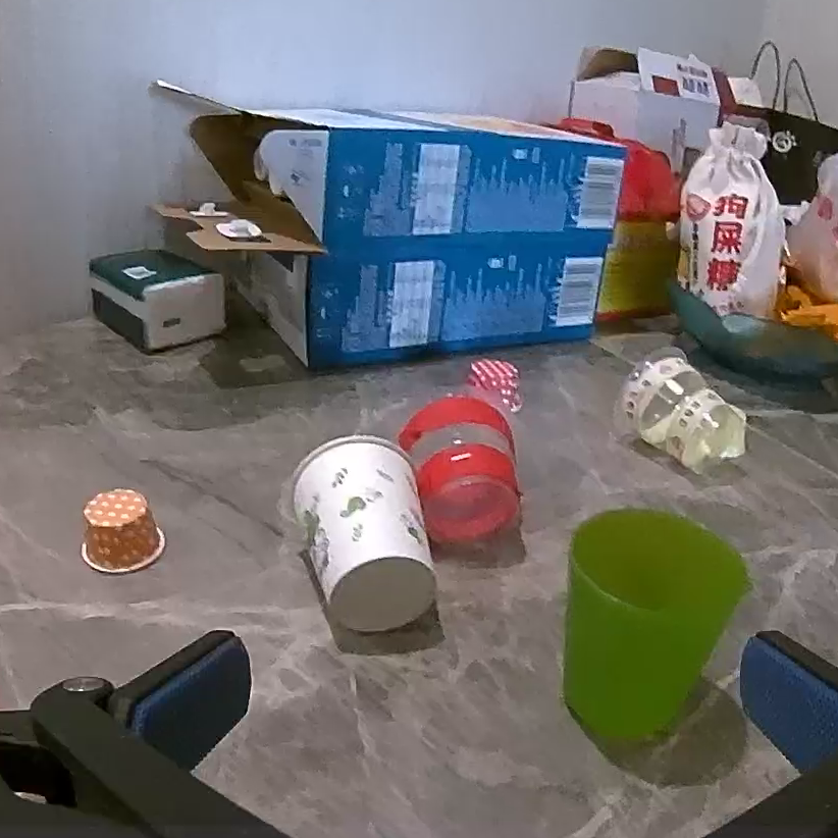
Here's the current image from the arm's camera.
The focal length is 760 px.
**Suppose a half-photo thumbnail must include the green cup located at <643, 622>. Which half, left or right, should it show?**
Right.

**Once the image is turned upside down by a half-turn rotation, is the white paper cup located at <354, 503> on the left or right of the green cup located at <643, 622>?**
Right.

